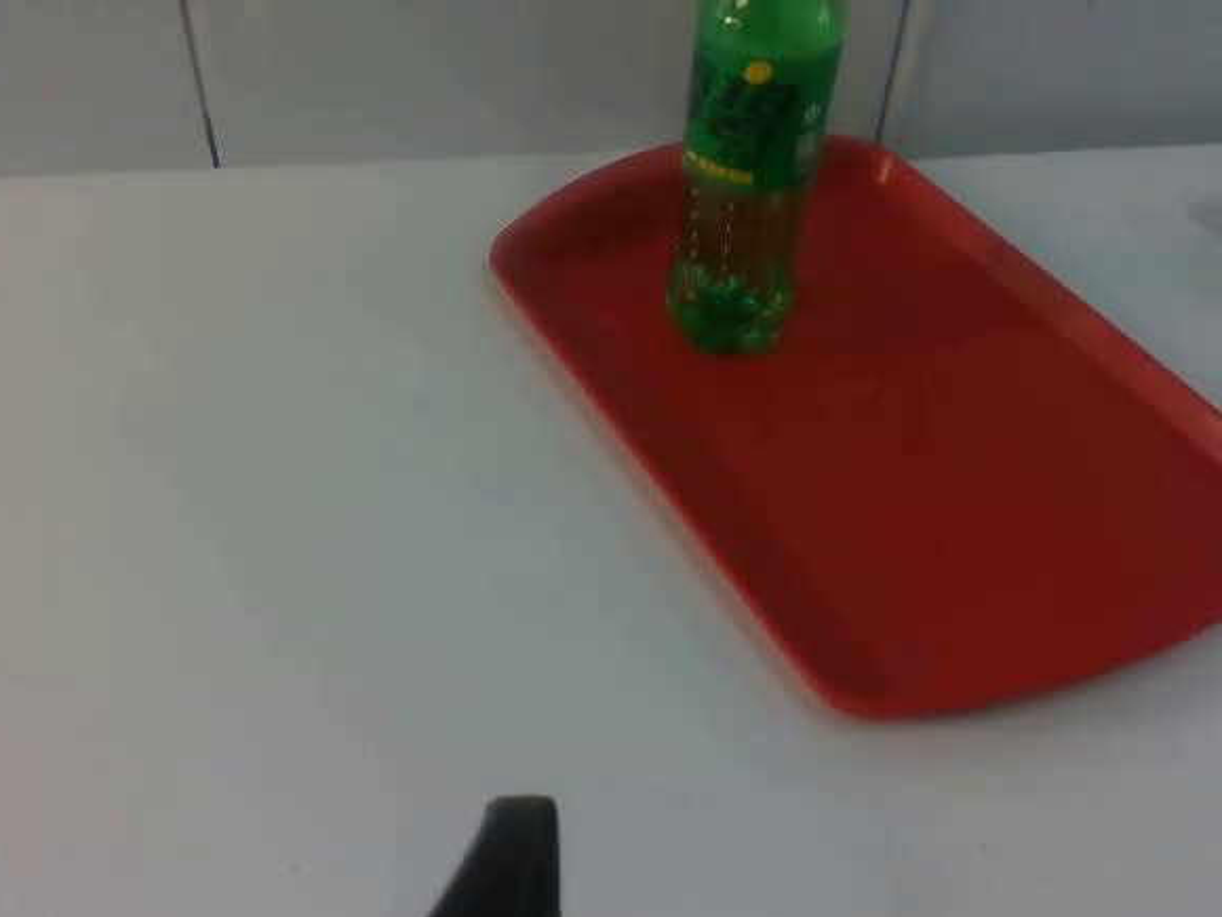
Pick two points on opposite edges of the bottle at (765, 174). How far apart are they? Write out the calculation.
Physical span ~ 5.8 cm
Endpoints: (683, 165), (813, 180)
Apparent span = sqrt((813 - 683)**2 + (180 - 165)**2) = 131 px
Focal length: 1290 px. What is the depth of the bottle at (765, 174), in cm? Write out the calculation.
Distance from the camera = focal length * physical span / apparent span = 1290 * 5.8 / 131 = 57.1 cm
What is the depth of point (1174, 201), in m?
0.741
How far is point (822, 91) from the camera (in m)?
0.536
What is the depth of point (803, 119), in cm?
54.1
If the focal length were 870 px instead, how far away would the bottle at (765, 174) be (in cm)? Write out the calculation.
Distance from the camera = focal length * physical span / apparent span = 870 * 5.8 / 131 = 38.5 cm
